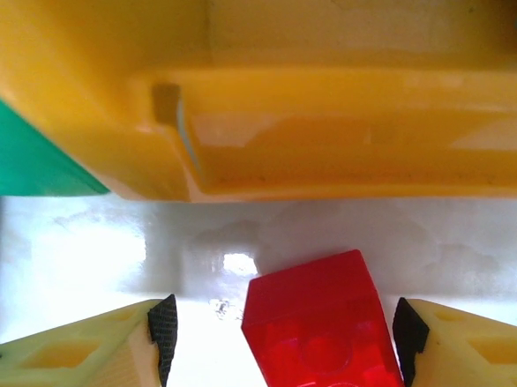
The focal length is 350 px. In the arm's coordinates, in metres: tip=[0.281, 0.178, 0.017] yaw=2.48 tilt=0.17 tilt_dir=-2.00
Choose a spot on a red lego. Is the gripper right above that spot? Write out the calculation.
Red lego: at (322, 327)
Going straight down, the gripper lands at: (284, 316)
Error right in the image ≈ 0.009 m
Error up in the image ≈ 0.010 m, after correcting for the viewing angle (in raw pixels, the point is below the landing spot)
Image right, in the arm's axes = (cos(yaw), sin(yaw)) = (cos(2.48), sin(2.48)) = (-0.789, 0.614)
Image up, in the arm's axes = (-sin(yaw), cos(yaw)) = (-0.614, -0.789)
Move = error right × image right + error up × image up = 0.009 × (-0.789, 0.614) + 0.010 × (-0.614, -0.789) = (-0.013, -0.002) m
Target = tip + move = (0.281, 0.178) + (-0.013, -0.002) = (0.268, 0.176) m
Length of the move = √((-0.013)² + (-0.002)²) = 0.013 m
Lined up (within 0.02 m)? 0.013 < 0.02, so yes
